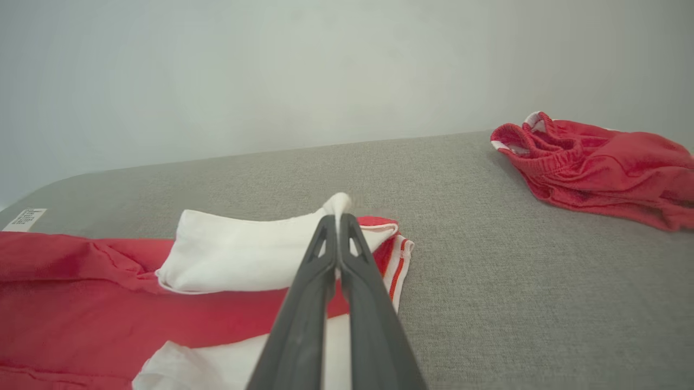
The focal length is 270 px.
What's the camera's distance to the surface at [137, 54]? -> 51.5 cm
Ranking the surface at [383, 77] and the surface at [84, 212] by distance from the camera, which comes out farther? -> the surface at [383, 77]
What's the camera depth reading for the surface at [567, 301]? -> 16.8 cm
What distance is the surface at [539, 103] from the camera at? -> 49.8 cm
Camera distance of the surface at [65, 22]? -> 48.7 cm
